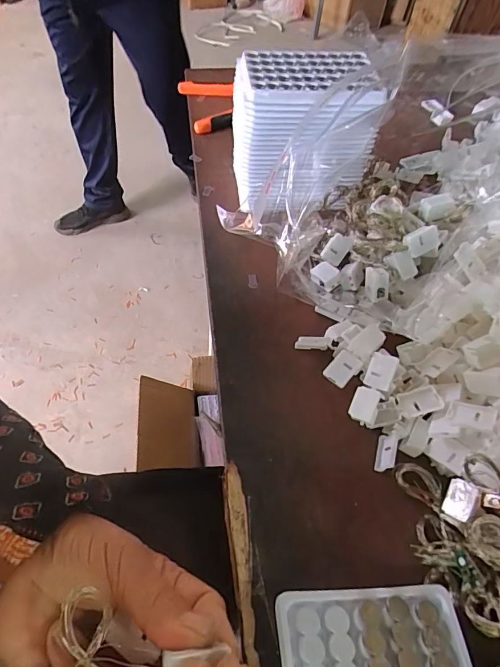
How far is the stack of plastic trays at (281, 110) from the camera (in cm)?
41.5
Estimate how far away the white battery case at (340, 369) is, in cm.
32.2
